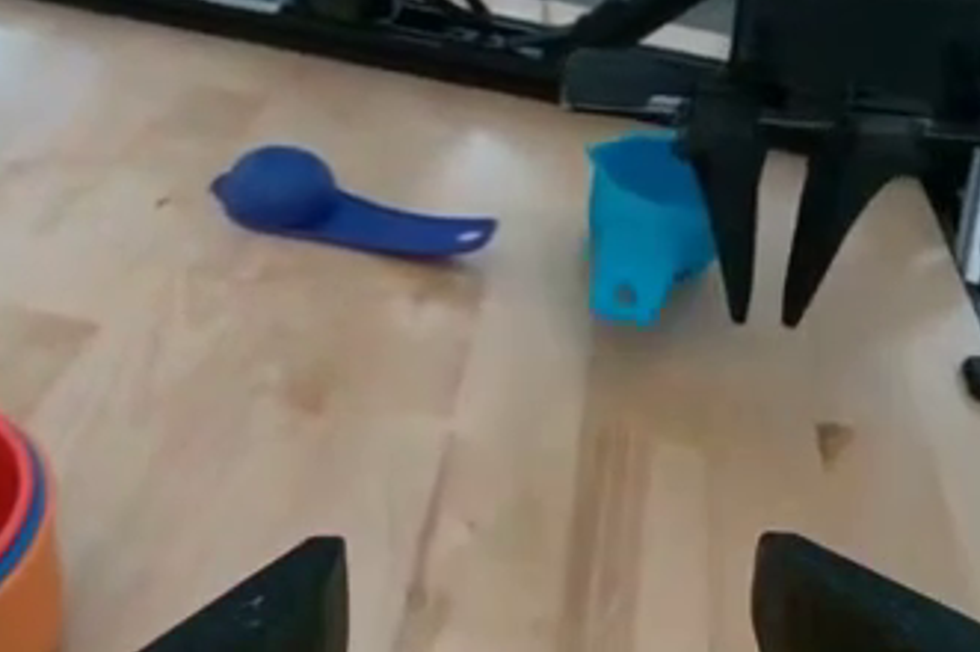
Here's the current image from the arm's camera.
Does the end effector need a leftward or rightward shift to align with the blue cup? Answer in a sentence. -> The blue cup lies to the gripper's right.
Determine if the end effector, advanced 0.2 m along its pointing direction, would still be short of the blue cup. -> yes
